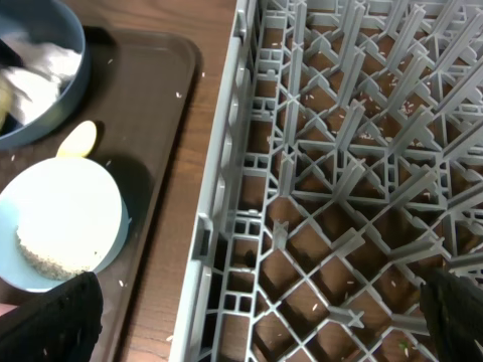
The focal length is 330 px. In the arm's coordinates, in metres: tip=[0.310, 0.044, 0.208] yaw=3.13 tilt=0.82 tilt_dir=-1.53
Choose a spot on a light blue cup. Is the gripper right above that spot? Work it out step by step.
Light blue cup: pixel (64, 181)
Going straight down, the gripper lands at: (268, 309)
Gap right in the image ≈ -0.193 m
Gap up in the image ≈ 0.113 m
Image right, in the arm's axes = (cos(yaw), sin(yaw)) = (cos(3.13), sin(3.13)) = (-1.000, 0.012)
Image up, in the arm's axes = (-sin(yaw), cos(yaw)) = (-0.012, -1.000)
Move = gap right × image right + gap up × image up = -0.193 × (-1.000, 0.012) + 0.113 × (-0.012, -1.000) = (0.192, -0.115) m
New position = tip + move = (0.310, 0.044) + (0.192, -0.115) = (0.502, -0.071) m
Length of the move = √(0.192² + (-0.115)²) = 0.224 m
Lined up (within 0.02 m)? 0.224 ≥ 0.02, so no
